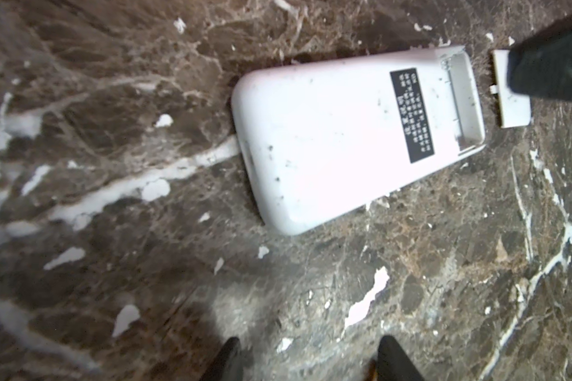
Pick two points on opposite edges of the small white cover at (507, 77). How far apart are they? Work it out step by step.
Real size ≈ 5.0 cm
Endpoints: (501, 49), (518, 126)
Apparent size = √((518 − 501)² + (126 − 49)²) = 79 px
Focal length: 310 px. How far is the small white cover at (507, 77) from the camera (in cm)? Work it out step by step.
Distance = focal length × real size / apparent size = 310 × 5.0 / 79 = 19.6 cm
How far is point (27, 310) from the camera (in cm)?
7.9
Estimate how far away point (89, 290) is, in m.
0.086
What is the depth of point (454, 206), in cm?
17.4
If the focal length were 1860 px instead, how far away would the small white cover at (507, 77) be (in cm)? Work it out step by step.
Distance = focal length × real size / apparent size = 1860 × 5.0 / 79 = 117.7 cm
